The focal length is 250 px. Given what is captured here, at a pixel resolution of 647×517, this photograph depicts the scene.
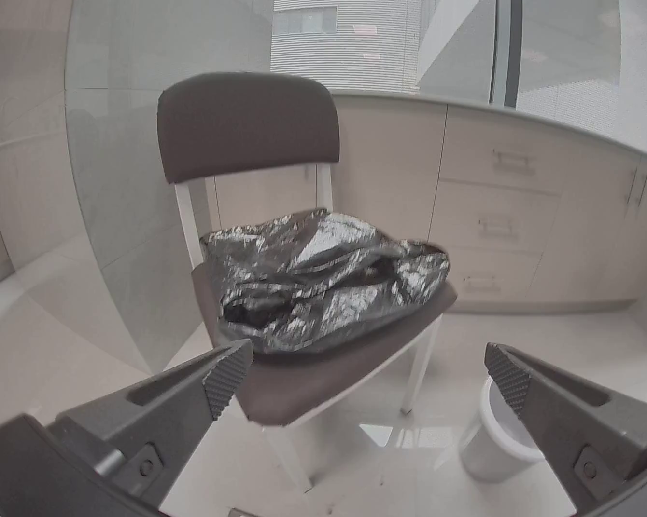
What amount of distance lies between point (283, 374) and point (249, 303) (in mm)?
92

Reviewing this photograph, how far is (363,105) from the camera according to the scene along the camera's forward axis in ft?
2.016

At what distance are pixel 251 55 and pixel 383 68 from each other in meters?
0.604

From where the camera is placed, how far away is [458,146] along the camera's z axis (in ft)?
1.975

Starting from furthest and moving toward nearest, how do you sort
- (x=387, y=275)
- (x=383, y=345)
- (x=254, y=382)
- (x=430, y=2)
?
(x=430, y=2)
(x=387, y=275)
(x=383, y=345)
(x=254, y=382)

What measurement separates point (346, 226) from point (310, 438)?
1.805ft

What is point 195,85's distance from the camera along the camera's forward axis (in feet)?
1.165

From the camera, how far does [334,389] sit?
0.892 feet

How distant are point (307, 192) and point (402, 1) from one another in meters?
1.002

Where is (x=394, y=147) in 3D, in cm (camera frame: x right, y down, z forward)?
(20.0, -31.8, 65.2)

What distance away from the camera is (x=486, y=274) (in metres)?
0.784

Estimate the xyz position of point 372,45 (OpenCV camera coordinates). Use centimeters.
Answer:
(19.2, -96.8, 87.8)

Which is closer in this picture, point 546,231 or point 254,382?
point 254,382

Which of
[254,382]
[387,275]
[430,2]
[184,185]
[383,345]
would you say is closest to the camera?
[254,382]

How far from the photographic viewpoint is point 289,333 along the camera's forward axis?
0.281m

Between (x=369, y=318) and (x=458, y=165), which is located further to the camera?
(x=458, y=165)

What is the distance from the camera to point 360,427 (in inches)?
23.88

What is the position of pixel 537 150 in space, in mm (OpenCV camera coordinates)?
(634, -312, 535)

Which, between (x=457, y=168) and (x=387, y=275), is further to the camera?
(x=457, y=168)

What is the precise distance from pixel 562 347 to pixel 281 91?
4.157ft

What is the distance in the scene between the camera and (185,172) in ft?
1.350

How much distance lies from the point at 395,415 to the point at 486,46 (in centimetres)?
148.5

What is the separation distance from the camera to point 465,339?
2.734ft
